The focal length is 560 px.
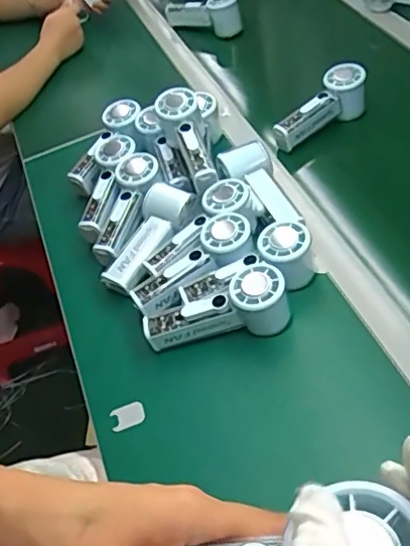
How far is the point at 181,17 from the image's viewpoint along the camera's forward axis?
3.619 ft

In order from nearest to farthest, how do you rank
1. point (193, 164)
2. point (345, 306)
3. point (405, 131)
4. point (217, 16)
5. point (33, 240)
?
point (345, 306) → point (193, 164) → point (405, 131) → point (217, 16) → point (33, 240)

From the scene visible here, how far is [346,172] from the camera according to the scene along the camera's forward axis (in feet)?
2.944

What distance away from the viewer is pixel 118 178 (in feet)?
2.431

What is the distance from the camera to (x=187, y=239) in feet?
2.153

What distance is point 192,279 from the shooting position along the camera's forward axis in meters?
0.632

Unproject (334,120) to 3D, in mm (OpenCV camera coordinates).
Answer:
(190, -223, 827)

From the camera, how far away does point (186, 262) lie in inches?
25.06

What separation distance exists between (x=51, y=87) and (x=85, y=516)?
3.338 ft

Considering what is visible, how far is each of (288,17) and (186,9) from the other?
32.3 centimetres

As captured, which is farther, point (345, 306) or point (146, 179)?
point (146, 179)

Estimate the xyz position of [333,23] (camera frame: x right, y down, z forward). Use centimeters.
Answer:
(26.0, -50.0, 114.5)

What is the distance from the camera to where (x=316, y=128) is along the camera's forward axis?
0.820 meters

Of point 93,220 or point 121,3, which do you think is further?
point 121,3

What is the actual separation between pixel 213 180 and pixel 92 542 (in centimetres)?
53.0

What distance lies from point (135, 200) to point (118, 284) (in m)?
0.123

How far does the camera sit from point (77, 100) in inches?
42.63

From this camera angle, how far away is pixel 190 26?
1103 mm

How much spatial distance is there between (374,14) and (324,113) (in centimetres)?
34.0

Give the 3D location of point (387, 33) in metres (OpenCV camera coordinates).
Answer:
(0.322, -0.421, 0.999)

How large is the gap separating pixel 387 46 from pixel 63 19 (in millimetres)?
599

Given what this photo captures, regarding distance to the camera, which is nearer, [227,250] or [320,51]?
[227,250]

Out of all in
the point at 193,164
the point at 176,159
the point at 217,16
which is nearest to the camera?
the point at 193,164
